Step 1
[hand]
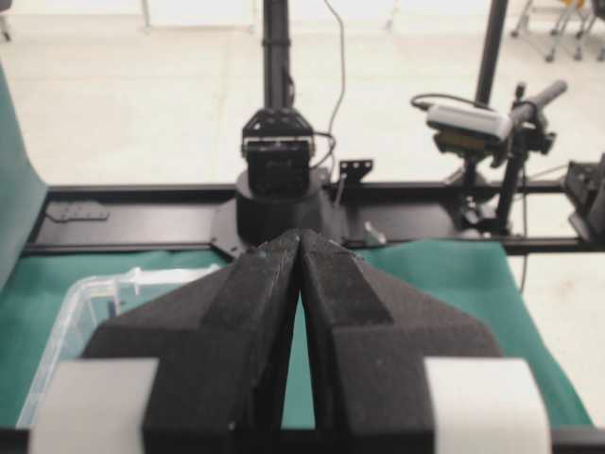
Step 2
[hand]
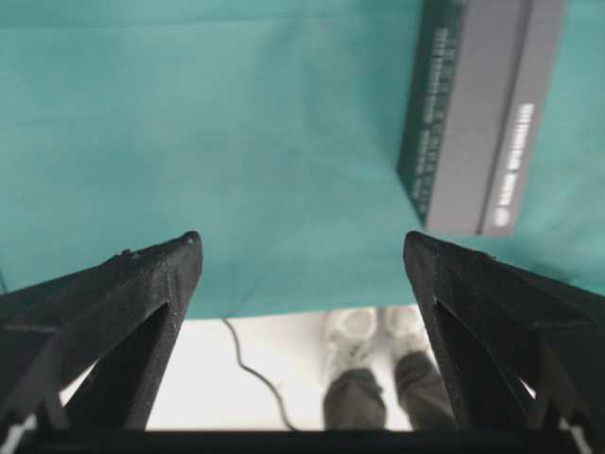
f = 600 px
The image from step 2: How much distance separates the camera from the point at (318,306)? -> Its depth is about 0.50 m.
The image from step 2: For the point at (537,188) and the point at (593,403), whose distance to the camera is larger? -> The point at (537,188) is the more distant one.
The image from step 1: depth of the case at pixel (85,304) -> The depth is 0.55 m.
